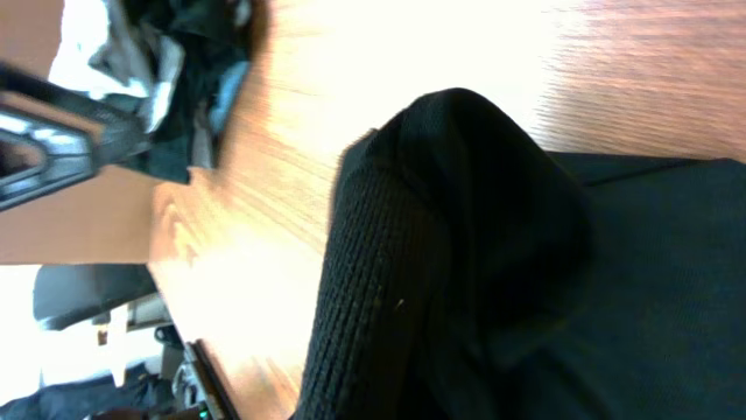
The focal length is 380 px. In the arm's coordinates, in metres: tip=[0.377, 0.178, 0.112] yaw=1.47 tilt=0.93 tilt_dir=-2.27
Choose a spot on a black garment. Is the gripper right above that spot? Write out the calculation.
Black garment: pixel (532, 292)
Going straight down, the gripper lands at: (535, 299)
Gap right in the picture ≈ -0.001 m
Gap up in the picture ≈ 0.003 m
Picture right, in the arm's axes = (cos(yaw), sin(yaw)) = (cos(1.47), sin(1.47)) = (0.101, 0.995)
Picture up, in the arm's axes = (-sin(yaw), cos(yaw)) = (-0.995, 0.101)
Move = gap right × picture right + gap up × picture up = -0.001 × (0.101, 0.995) + 0.003 × (-0.995, 0.101) = (-0.003, -0.001) m
Goal = tip + move = (0.377, 0.178) + (-0.003, -0.001) = (0.374, 0.177) m
Distance to move = √((-0.003)² + (-0.001)²) = 0.003 m
Lined up (within 0.02 m)? 0.003 < 0.02, so yes
